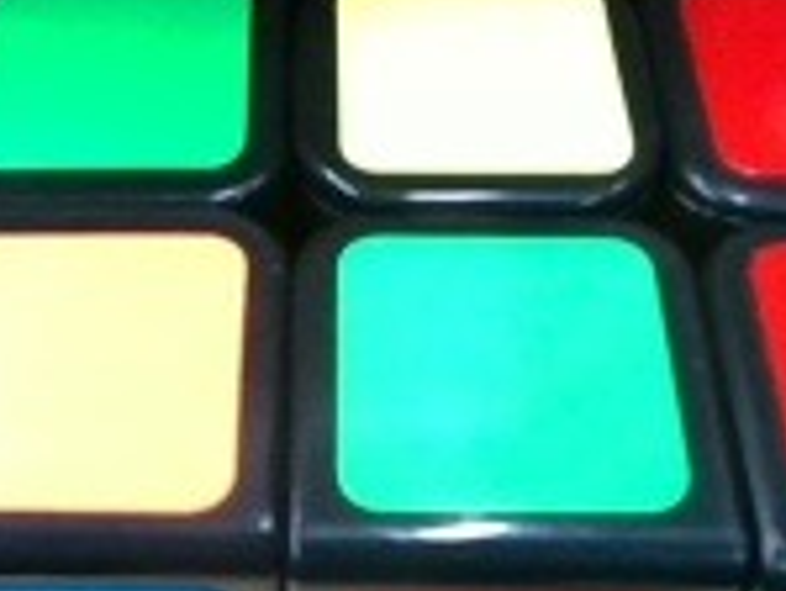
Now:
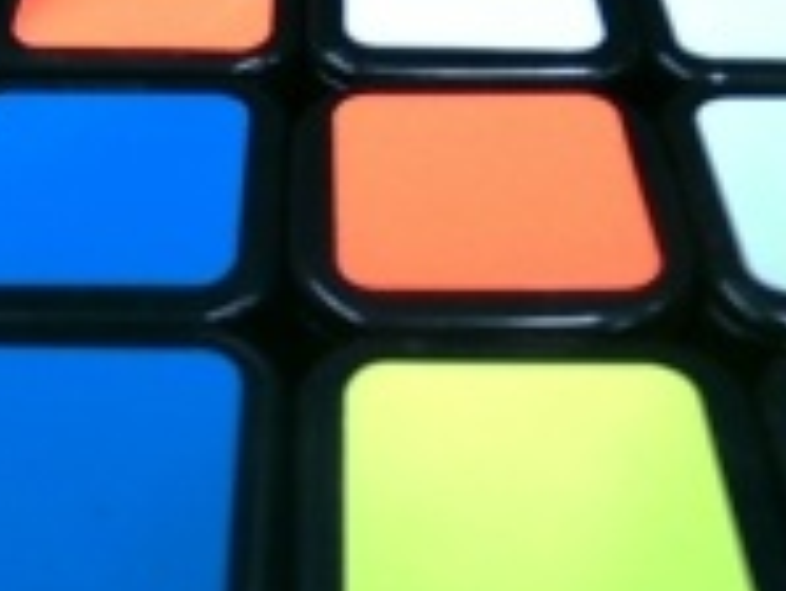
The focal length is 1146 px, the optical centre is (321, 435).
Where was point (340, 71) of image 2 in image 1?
moved
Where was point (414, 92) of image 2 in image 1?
moved
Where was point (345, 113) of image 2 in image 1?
moved
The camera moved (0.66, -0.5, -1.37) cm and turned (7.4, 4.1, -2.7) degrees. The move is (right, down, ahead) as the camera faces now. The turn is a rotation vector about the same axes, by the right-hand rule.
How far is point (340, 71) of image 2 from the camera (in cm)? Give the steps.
Match in image 1: it moved, so can't triangulate
Depth ≈ 7.7 cm
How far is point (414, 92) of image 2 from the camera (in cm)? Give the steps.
Match in image 1: it moved, so can't triangulate
Depth ≈ 7.7 cm
